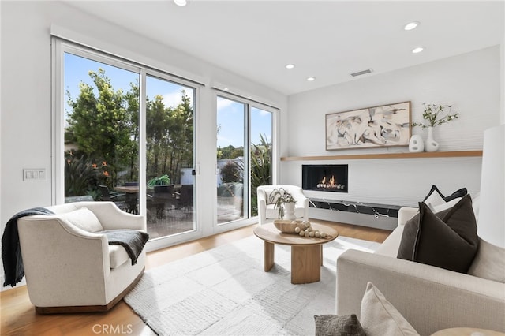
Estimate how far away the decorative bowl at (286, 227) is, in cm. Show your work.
Edges: (274, 225), (299, 226)
Actual span ≈ 24.9 cm
Span in the image = √((299 - 274)² + (226 - 225)²) = 25 px
Focal length ≈ 250 px
Distance from the camera = focal length · actual span / span in the image = 250 · 24.9 / 25 = 249.0 cm
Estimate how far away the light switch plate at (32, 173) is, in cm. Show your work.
Edges: (22, 174), (46, 174)
Actual span ≈ 21.6 cm
Span in the image = 46 - 22 = 24 px
Distance from the camera = focal length · actual span / span in the image = 250 · 21.6 / 24 = 225.0 cm
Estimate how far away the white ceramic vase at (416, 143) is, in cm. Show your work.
Edges: (416, 134), (416, 152)
Actual span ≈ 27.7 cm
Span in the image = 152 - 134 = 18 px
Distance from the camera = focal length · actual span / span in the image = 250 · 27.7 / 18 = 384.7 cm
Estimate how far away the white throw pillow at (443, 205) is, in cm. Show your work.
Edges: (426, 204), (461, 198)
Actual span ≈ 27.5 cm
Span in the image = √((461 - 426)² + (204 - 198)²) = 36 px
Distance from the camera = focal length · actual span / span in the image = 250 · 27.5 / 36 = 191.0 cm
